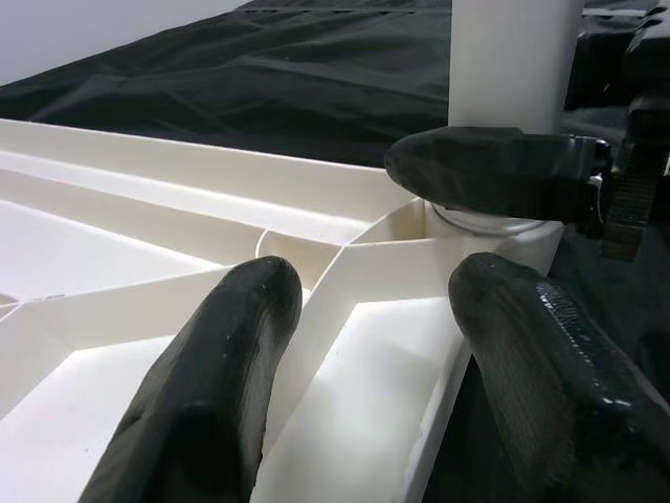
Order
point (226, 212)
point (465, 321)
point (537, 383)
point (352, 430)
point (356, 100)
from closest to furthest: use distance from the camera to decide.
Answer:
point (537, 383) → point (465, 321) → point (352, 430) → point (226, 212) → point (356, 100)

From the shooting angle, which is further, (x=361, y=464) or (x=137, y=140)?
(x=137, y=140)

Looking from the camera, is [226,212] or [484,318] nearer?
[484,318]

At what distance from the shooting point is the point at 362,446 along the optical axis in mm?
132

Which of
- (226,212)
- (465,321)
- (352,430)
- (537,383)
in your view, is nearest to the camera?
(537,383)

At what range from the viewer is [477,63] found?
0.14m

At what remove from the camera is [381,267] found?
0.18 meters

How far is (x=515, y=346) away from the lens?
7.0cm

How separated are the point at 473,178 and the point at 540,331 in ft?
0.29

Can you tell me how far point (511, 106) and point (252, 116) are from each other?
262mm

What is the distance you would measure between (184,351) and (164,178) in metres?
0.24

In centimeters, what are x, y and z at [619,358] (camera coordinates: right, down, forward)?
(4.1, 1.5, 6.1)

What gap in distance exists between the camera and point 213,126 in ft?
1.15

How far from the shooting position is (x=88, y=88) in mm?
444

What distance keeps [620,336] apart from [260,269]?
0.16 m

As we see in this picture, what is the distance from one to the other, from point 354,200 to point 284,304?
133mm

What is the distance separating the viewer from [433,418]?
13.3cm

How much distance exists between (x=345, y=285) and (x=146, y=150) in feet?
0.59

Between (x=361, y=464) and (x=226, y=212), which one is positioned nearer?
(x=361, y=464)

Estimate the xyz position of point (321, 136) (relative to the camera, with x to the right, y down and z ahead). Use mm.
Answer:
(-12, -86, 320)

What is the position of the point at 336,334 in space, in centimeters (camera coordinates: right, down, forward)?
(-0.1, 3.5, 17.8)

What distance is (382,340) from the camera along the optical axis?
6.85 inches

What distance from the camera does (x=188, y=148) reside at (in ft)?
0.85
